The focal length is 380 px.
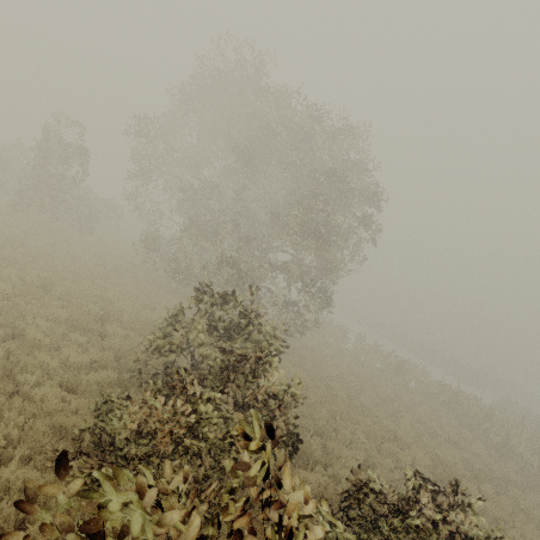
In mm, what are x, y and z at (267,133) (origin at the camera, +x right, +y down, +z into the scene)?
(-111, -6376, 17931)

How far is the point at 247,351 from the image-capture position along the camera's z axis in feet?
27.3

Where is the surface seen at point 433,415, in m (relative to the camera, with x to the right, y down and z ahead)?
(8.61, 7.65, 19.86)

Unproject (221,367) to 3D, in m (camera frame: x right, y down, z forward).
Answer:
(-0.91, 1.86, 7.29)

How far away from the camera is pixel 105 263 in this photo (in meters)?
21.2

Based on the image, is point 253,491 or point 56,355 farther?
point 56,355

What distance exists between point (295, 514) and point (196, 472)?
13.9 ft

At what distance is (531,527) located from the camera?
39.4 ft

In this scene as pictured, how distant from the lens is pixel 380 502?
5609mm

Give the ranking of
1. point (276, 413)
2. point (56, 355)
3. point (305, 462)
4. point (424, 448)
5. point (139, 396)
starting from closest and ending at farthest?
point (276, 413) < point (139, 396) < point (56, 355) < point (305, 462) < point (424, 448)

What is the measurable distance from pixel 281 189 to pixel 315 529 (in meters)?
20.9

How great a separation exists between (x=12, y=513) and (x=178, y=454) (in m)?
2.18

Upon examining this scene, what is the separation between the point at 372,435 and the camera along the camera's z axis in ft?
43.4

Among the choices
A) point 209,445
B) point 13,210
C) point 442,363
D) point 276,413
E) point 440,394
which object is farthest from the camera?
point 442,363

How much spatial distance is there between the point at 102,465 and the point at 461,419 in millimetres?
22882

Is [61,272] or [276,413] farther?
[61,272]

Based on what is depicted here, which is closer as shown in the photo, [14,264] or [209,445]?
[209,445]

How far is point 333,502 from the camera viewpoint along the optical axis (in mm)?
8273

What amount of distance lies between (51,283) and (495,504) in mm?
16151

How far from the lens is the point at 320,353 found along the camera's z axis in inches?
894

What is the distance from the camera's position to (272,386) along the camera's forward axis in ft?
22.9

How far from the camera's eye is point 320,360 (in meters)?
20.6
